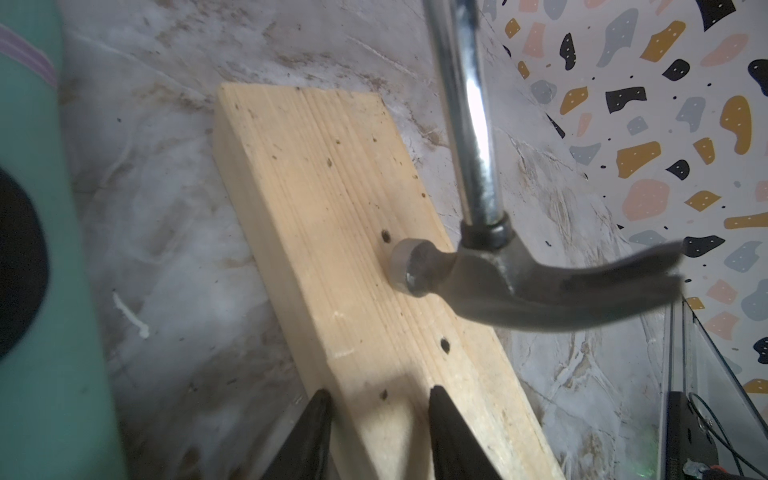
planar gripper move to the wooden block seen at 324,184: Left 2.2 cm, then up 6.1 cm
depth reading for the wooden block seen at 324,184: 10.8 cm
